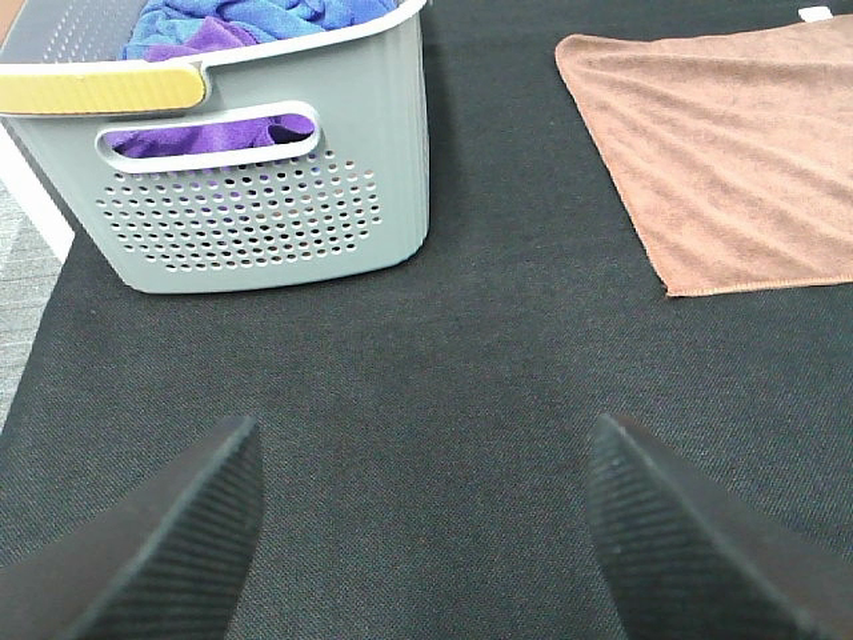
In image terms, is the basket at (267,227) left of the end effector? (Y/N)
Y
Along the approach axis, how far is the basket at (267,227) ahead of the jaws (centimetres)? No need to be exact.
31 cm
